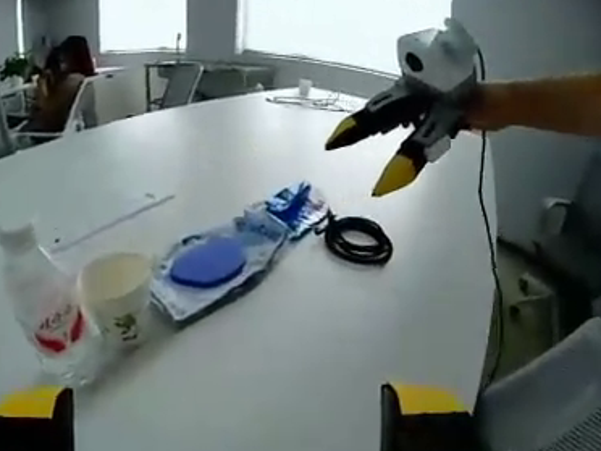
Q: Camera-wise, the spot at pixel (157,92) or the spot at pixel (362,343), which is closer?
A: The spot at pixel (362,343)
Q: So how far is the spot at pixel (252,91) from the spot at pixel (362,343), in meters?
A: 2.42 m
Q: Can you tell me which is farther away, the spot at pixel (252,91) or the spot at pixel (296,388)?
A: The spot at pixel (252,91)
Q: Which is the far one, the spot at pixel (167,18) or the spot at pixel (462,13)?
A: The spot at pixel (167,18)
